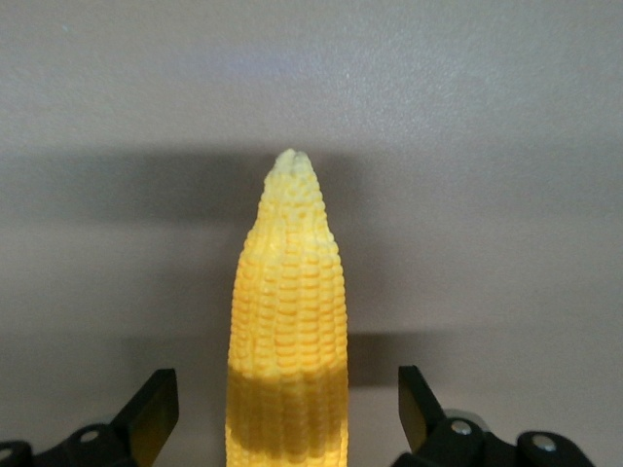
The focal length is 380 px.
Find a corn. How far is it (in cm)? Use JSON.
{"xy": [286, 418], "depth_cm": 12.5}
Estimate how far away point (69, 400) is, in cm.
17.4
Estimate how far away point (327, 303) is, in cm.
12.5
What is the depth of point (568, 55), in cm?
13.4
